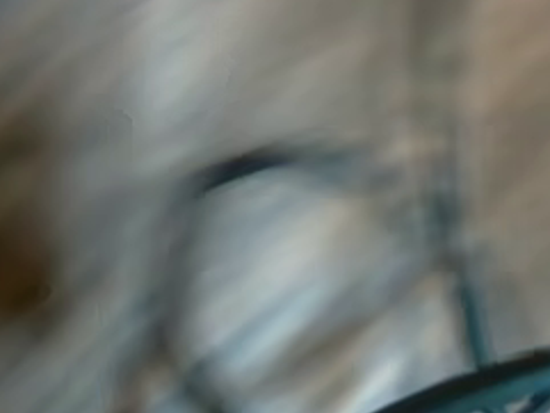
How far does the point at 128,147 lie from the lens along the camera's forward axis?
0.116 meters

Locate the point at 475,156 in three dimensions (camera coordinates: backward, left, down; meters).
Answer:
(-0.144, -0.038, -0.009)

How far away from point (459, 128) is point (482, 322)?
0.134ft

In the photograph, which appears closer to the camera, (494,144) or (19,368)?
(19,368)

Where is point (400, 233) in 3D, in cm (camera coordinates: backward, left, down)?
(-14.0, -2.3, 0.5)

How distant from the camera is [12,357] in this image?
115mm

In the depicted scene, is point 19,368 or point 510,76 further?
point 510,76

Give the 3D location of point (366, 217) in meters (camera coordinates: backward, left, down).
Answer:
(-0.136, -0.016, 0.002)

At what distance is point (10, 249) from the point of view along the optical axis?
112mm

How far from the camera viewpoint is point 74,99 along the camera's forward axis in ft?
0.366

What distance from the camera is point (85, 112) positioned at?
11.3 centimetres

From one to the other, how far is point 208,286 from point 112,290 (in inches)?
0.65

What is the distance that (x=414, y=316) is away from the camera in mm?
145

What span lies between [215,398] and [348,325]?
28mm

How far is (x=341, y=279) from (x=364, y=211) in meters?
0.013

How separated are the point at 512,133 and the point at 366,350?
50 millimetres

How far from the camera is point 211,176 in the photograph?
123 mm

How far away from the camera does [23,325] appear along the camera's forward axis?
0.377ft

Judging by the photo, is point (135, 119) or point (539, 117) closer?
point (135, 119)

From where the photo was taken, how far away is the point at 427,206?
0.142 metres

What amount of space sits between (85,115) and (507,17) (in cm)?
8.0
